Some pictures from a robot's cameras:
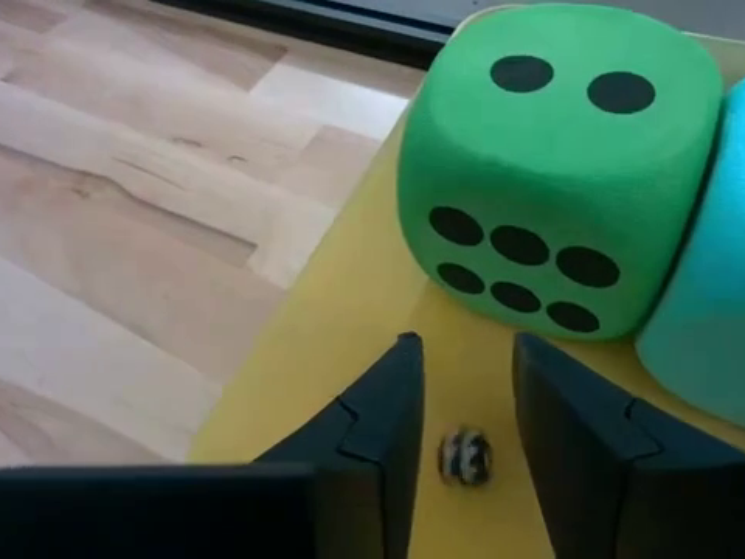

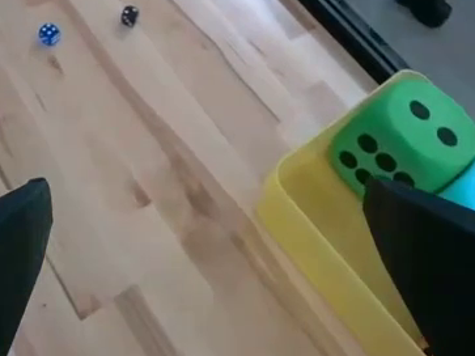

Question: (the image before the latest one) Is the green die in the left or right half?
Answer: right

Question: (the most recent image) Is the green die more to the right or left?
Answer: right

